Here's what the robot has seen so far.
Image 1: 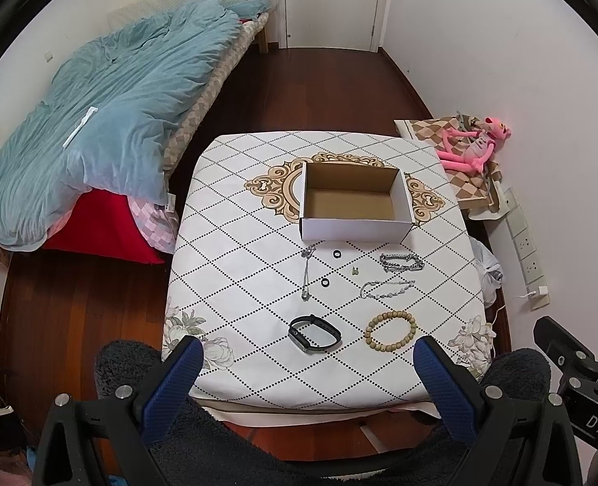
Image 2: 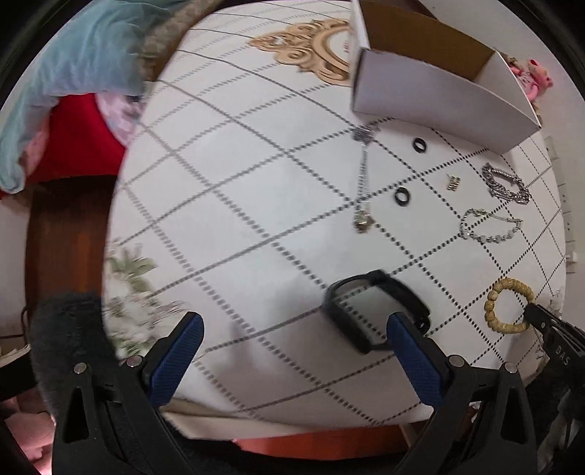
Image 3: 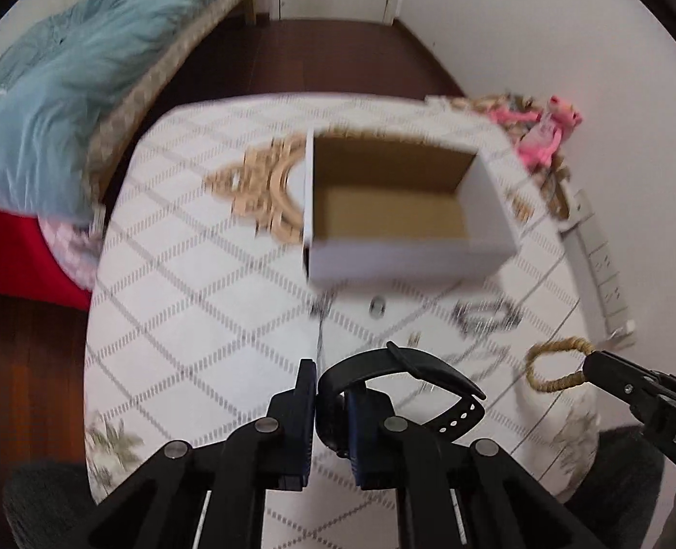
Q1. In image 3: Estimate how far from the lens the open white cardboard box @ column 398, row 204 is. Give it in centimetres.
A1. Its depth is about 30.9 centimeters.

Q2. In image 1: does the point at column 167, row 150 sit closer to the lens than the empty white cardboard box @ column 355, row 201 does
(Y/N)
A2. N.

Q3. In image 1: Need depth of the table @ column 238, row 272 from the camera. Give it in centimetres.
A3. Somewhere near 41.8 centimeters.

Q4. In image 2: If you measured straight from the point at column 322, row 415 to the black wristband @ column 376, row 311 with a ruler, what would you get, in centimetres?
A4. roughly 9.3 centimeters

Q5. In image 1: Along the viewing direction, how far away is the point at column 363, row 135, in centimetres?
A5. Around 57.9 centimeters.

